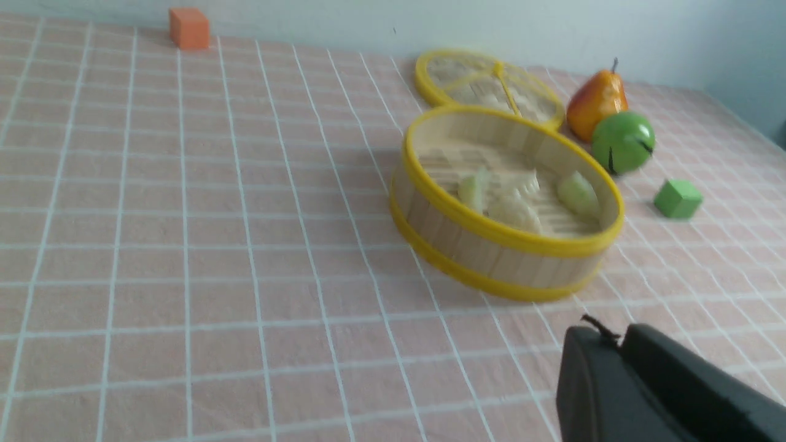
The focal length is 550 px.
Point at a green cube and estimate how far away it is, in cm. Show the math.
Pixel: (678, 198)
Endpoints: (661, 187), (694, 211)
Size in the image = √((694 - 661)² + (211 - 187)²) = 41 px
Actual size ≈ 4.9 cm
Depth = focal length × actual size / size in the image = 550 × 4.9 / 41 = 65.7 cm
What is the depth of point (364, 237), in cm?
52.3
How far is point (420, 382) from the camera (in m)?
0.41
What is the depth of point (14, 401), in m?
0.32
